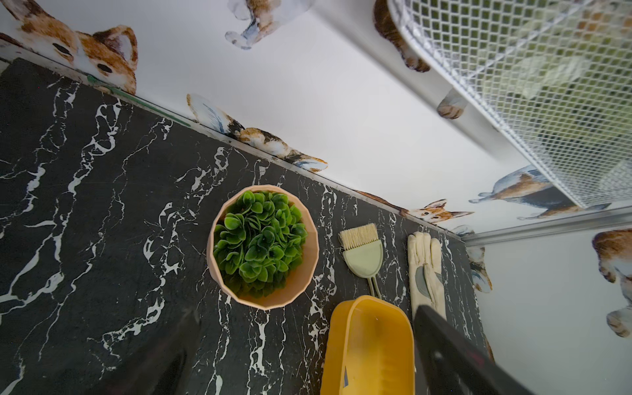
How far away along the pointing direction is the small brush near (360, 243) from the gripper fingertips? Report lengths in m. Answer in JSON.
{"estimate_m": 0.328}
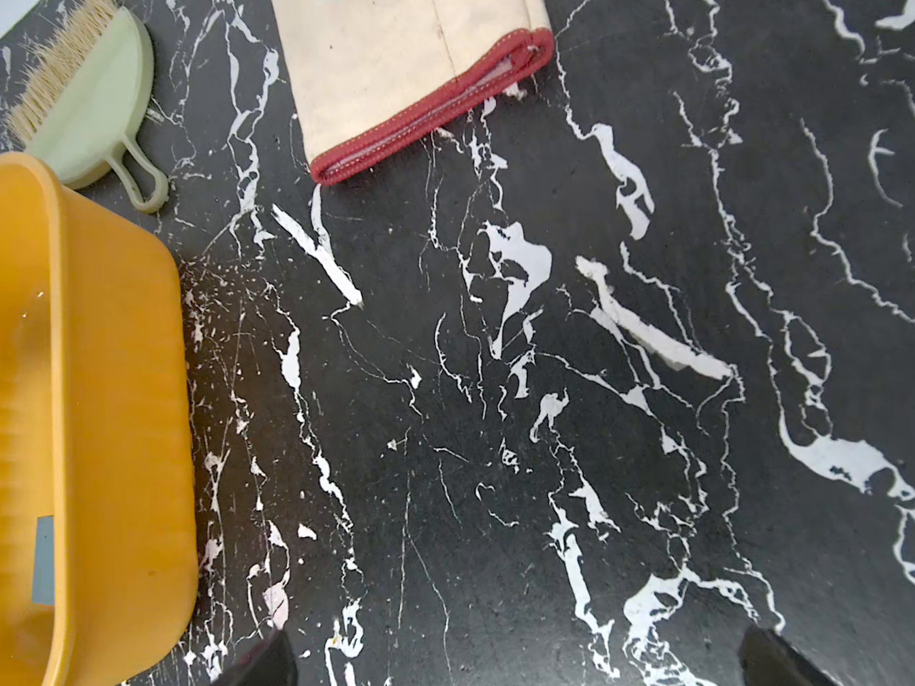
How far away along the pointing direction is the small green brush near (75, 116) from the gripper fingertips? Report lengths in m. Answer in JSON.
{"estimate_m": 0.279}
